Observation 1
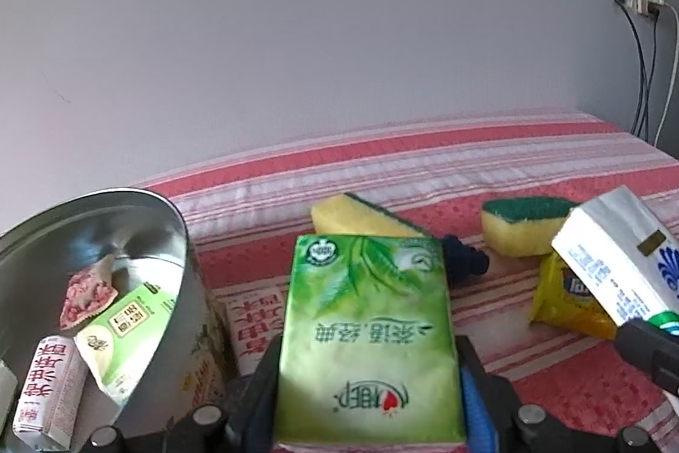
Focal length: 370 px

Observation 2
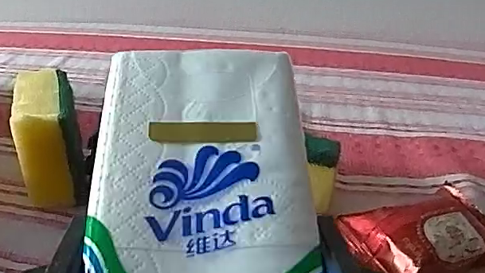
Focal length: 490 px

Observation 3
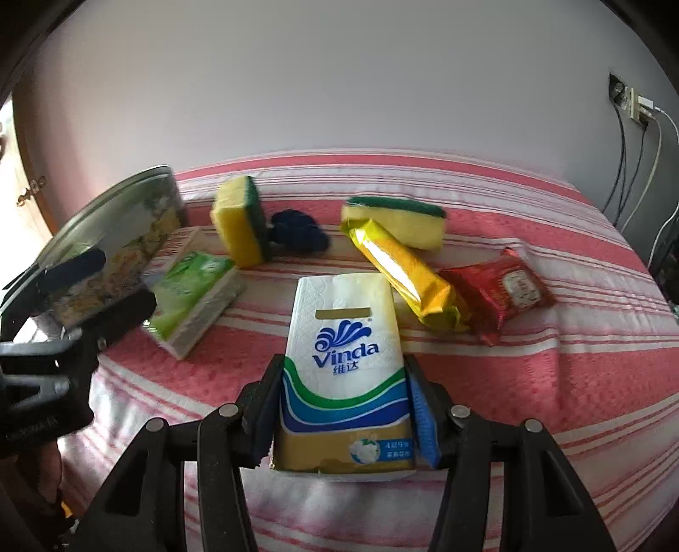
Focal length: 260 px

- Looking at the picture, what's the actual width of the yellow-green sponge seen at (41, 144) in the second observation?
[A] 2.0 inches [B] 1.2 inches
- B
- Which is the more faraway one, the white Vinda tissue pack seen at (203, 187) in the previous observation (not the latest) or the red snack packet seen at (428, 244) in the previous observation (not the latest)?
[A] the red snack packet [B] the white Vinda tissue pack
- A
